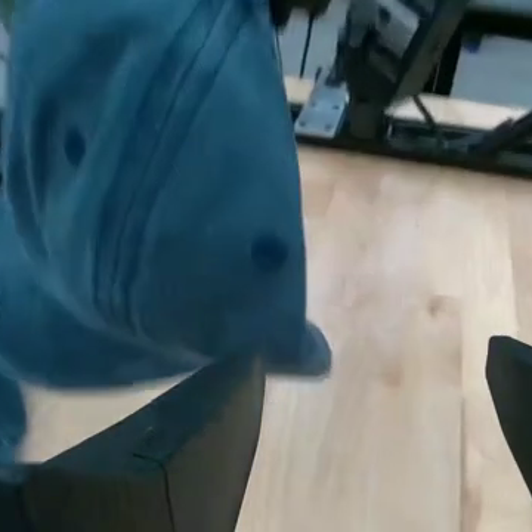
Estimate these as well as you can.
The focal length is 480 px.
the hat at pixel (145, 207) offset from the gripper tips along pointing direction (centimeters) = 3
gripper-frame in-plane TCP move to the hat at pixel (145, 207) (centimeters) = 6 to the left / 3 up
